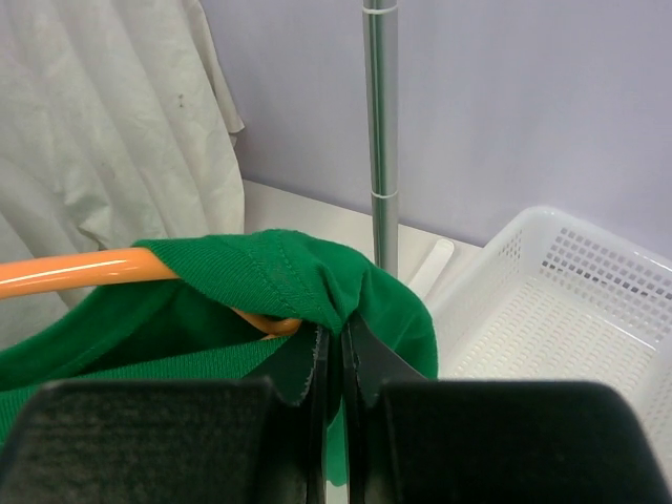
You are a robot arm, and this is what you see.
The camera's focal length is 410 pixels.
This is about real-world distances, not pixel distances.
the point at 195,275 distance from the point at 459,195 ... 52.7 centimetres
depth reading for the point at 162,55 ... 47.0 centimetres
the point at 158,62 vs the point at 551,243 farther ... The point at 551,243
the point at 552,200 ↔ the point at 162,55 distance ... 51.0 centimetres
